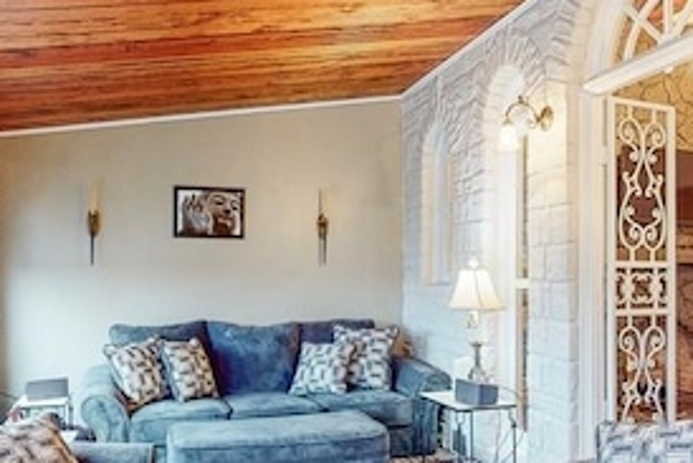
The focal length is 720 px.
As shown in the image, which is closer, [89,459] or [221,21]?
[89,459]

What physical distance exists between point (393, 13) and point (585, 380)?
2152mm

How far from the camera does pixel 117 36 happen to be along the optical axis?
3640 mm

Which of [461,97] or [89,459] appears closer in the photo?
[89,459]

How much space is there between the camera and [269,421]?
405 cm

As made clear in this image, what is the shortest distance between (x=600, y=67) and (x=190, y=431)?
2.78m

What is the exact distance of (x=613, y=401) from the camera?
139 inches

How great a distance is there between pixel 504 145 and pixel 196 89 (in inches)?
81.9

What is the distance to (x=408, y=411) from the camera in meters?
4.68

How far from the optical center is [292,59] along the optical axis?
451 centimetres

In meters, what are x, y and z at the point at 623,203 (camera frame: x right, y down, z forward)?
(1.39, -0.13, 3.69)

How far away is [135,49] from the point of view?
386 centimetres

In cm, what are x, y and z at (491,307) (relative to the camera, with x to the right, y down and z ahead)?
(80, 43, 402)

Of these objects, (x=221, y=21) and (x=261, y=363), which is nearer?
(x=221, y=21)

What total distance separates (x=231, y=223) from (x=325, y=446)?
2.27 metres

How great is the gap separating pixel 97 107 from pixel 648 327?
3.71 metres

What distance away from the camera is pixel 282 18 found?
12.4 feet

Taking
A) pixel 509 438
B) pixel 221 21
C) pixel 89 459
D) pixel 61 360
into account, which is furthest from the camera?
pixel 61 360

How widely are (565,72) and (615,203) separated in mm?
701

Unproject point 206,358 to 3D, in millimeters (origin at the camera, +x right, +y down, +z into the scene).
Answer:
(-975, 884, 4928)

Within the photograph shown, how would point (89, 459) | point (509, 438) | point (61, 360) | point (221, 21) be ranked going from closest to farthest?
1. point (89, 459)
2. point (221, 21)
3. point (509, 438)
4. point (61, 360)

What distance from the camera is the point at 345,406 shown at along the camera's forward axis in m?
4.61

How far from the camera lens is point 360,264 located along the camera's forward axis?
5.84 meters
